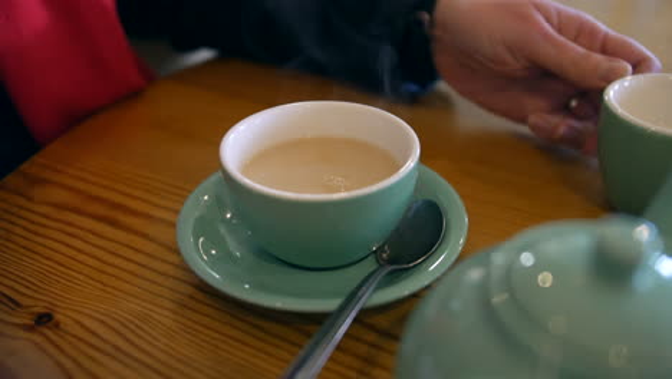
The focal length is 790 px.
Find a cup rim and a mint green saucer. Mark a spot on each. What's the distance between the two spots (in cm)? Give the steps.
Cup rim: at (322, 197), depth ≈ 37.8 cm
Mint green saucer: at (295, 283), depth ≈ 41.1 cm
Difference in the image plane ≈ 4.7 cm
Depth difference = 41.1 − 37.8 = 3.3 cm
Distance = √(difference in the image plane² + depth difference²) = √(4.7² + 3.3²) = 5.7 cm
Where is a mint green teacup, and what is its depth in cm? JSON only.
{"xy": [319, 211], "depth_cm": 38.0}
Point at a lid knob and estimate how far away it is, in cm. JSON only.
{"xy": [625, 244], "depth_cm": 27.7}
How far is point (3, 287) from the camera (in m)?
0.424
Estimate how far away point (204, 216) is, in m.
0.448
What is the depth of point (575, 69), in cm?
54.8
